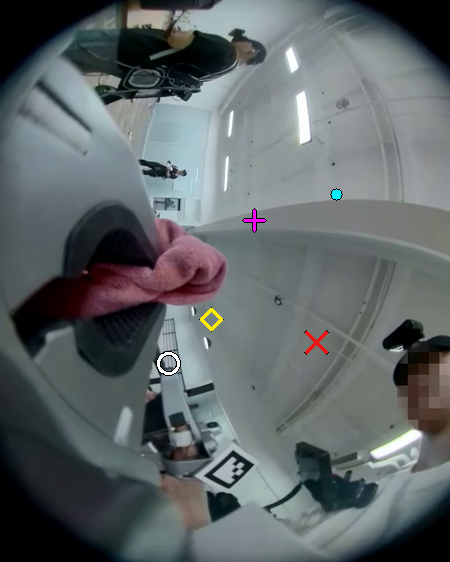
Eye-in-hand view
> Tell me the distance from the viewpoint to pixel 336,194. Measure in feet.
5
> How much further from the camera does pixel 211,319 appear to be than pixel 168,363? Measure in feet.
9
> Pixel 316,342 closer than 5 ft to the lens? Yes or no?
No
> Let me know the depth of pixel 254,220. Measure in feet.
5
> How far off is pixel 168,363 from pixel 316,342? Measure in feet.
21
